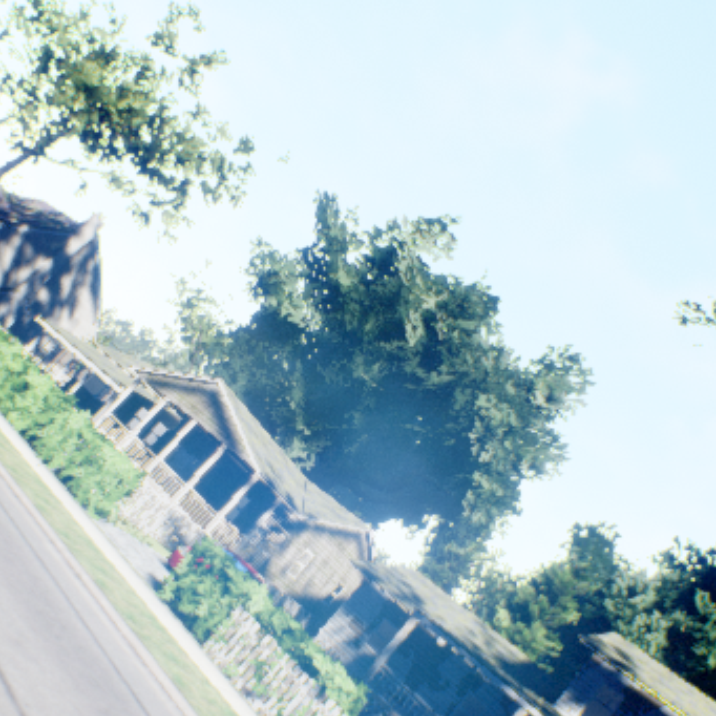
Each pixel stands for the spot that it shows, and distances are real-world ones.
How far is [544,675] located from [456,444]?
30.5 metres

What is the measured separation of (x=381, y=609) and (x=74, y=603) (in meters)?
22.9

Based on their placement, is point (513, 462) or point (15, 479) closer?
point (15, 479)

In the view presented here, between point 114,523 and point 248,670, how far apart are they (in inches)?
314

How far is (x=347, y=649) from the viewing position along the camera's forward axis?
30.0 m

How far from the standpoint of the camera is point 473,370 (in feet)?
197

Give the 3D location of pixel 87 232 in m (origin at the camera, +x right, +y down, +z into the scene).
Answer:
(-20.96, -9.41, 51.89)

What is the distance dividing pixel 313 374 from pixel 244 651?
6044 centimetres

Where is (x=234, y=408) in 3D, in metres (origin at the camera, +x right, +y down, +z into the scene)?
(-5.74, 2.43, 30.33)

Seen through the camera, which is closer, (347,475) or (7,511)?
(7,511)

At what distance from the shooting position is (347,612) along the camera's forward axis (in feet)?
102

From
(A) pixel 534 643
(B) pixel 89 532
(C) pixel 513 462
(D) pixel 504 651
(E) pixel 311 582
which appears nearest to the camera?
(B) pixel 89 532

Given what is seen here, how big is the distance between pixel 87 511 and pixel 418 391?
1850 inches

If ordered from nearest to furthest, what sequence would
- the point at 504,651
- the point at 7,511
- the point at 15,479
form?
the point at 7,511 < the point at 15,479 < the point at 504,651

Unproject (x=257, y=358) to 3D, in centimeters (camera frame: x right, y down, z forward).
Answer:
(-1097, 34, 7169)

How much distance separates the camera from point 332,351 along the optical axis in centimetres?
6819

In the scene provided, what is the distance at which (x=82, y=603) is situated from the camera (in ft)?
33.8

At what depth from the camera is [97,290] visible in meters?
54.9

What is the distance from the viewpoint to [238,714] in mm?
11129

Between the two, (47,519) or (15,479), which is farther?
(15,479)

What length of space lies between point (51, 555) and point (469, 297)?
5492 centimetres

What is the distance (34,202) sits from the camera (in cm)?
5751

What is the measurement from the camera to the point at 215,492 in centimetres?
3471
